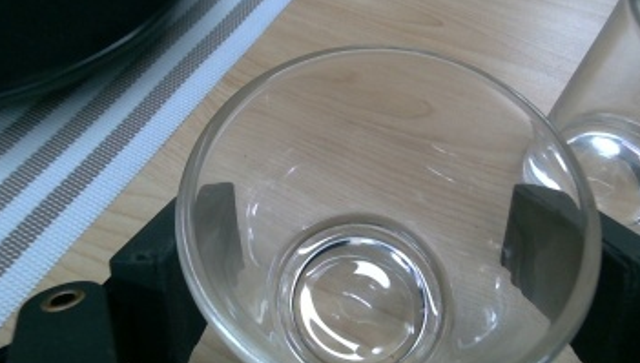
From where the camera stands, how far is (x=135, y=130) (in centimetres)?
18.8

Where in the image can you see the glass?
(363, 292)

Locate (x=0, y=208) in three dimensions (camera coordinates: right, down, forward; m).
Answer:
(-0.133, 0.011, 0.169)

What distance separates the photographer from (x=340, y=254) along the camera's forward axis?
13.4 centimetres

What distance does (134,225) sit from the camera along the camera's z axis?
164mm

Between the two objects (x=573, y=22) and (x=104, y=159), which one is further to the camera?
(x=573, y=22)

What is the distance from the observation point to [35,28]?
0.216m

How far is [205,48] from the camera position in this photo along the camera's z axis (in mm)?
214

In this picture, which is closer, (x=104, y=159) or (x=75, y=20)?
(x=104, y=159)

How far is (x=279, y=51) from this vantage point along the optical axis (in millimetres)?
211

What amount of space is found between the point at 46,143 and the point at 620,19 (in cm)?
22.3

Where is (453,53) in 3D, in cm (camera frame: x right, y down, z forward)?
(7.1, -6.8, 20.7)

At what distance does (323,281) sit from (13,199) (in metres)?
0.140

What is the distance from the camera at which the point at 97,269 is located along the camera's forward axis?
0.155 metres

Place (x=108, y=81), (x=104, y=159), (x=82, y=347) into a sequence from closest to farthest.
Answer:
(x=82, y=347) → (x=104, y=159) → (x=108, y=81)

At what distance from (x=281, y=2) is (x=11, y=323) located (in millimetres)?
198

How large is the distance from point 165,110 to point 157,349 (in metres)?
0.146

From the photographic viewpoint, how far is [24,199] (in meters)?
0.171
